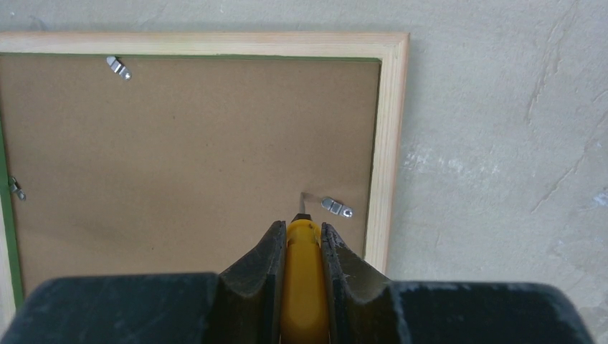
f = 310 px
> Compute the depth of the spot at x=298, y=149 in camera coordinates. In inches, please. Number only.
8.4
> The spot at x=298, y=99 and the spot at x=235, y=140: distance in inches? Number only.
2.1
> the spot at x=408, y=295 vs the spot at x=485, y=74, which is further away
spot at x=485, y=74
